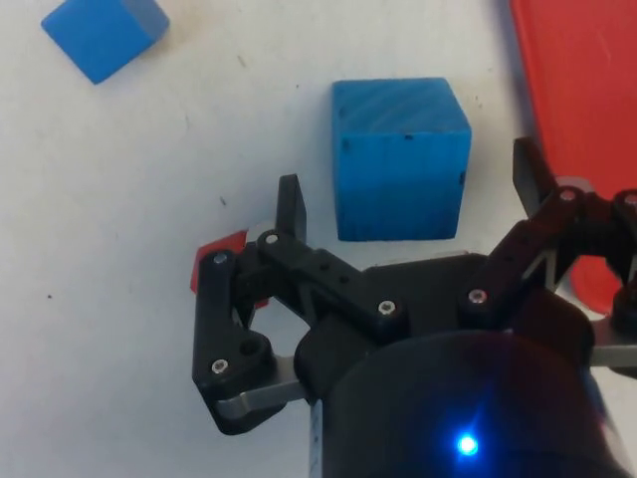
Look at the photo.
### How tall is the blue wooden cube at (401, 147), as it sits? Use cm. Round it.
5

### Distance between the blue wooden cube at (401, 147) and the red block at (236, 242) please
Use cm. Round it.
11

